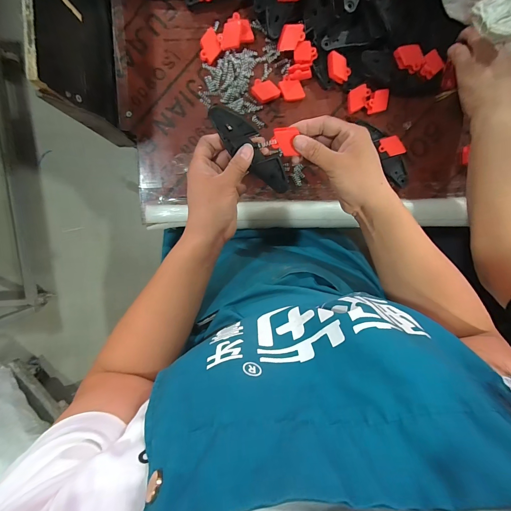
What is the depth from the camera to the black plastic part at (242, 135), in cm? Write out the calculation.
Edges: (208, 111), (288, 182)
Actual size parallel to the image plane: about 12.5 cm
Size in the image = sqrt((288 - 208)^2 + (182 - 111)^2) = 107 px
Focal length: about 270 px
Distance from the camera = focal length * actual size / size in the image = 270 * 12.5 / 107 = 31.5 cm
